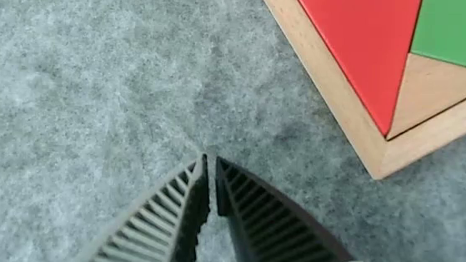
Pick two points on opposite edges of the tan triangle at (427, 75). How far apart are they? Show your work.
Actual span ≈ 2.3 cm
Endpoints: (416, 55), (445, 108)
Span in pixels = sqrt((445 - 416)^2 + (108 - 55)^2) = 60 px
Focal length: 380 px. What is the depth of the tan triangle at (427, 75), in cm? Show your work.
Depth = focal length * actual span / span in pixels = 380 * 2.3 / 60 = 14.6 cm
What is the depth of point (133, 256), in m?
0.082
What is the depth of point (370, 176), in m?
0.146
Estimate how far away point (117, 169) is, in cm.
15.8
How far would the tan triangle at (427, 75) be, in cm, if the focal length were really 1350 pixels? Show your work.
Depth = focal length * actual span / span in pixels = 1350 * 2.3 / 60 = 51.7 cm
